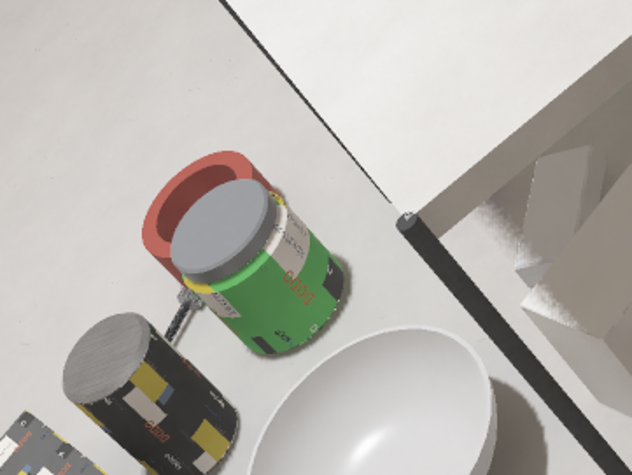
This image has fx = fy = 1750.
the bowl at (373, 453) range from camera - 1116 mm.
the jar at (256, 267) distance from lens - 1180 mm.
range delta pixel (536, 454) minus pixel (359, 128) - 283 mm.
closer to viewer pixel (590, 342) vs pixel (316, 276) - Pixel (590, 342).
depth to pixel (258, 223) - 1178 mm.
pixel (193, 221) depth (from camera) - 1222 mm.
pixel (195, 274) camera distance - 1186 mm.
